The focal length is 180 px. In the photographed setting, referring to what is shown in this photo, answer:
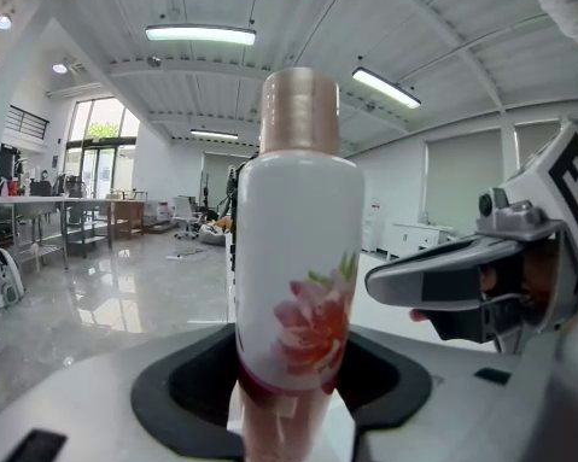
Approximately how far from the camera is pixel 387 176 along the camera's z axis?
4422mm

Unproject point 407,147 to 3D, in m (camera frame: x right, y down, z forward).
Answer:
(2.896, -2.048, 3.862)

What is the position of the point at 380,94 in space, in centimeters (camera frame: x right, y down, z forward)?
(167.8, -248.7, 272.0)

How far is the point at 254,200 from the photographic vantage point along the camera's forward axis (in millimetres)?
57

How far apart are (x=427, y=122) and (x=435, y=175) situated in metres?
1.137

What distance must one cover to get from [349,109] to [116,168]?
280.10 inches

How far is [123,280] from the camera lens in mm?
1471

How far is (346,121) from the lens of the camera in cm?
397.0

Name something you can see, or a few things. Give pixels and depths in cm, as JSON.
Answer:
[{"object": "flower-printed bottle", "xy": [298, 290], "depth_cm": 5.5}]

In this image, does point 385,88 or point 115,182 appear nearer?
point 385,88

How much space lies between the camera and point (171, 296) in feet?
4.701

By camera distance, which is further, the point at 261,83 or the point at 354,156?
the point at 354,156

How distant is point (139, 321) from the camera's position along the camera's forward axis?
3.262ft

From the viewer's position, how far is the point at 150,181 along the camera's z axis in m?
4.928

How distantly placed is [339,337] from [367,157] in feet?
19.682

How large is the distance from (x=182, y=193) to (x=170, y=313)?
5221mm

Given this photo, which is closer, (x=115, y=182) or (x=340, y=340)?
(x=340, y=340)

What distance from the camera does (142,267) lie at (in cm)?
189.9
